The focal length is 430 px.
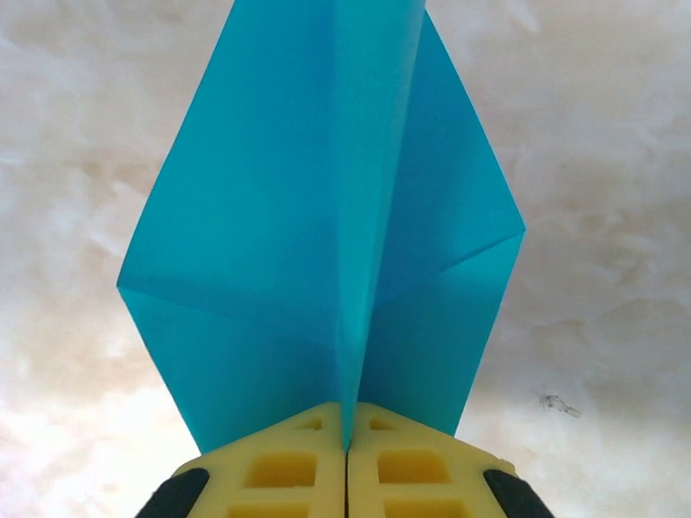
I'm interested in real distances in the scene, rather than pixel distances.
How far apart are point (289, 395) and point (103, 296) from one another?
0.399 ft

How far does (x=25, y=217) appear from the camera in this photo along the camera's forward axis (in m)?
0.187

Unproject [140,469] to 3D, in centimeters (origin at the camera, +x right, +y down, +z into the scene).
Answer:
(-8.3, 8.4, 17.0)

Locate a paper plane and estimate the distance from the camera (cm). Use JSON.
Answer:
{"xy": [293, 216], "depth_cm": 10.1}

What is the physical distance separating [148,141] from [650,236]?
20.4 cm

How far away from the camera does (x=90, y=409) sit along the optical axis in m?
0.175

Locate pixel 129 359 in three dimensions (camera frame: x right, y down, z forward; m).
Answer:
(-0.090, 0.040, 0.175)

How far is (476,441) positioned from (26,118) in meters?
0.237

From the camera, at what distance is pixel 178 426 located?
0.170 meters

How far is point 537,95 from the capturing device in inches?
6.43

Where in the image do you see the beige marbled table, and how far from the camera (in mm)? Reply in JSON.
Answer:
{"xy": [605, 130], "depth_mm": 159}

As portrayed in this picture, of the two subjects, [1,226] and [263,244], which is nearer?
[263,244]

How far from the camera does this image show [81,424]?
175mm

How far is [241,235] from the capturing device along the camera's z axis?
3.98 inches

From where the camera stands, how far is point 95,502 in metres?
0.171

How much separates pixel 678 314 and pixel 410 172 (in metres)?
0.121

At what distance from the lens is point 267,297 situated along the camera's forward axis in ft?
0.327

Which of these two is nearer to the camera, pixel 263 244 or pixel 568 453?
pixel 263 244

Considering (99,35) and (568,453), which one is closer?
(568,453)
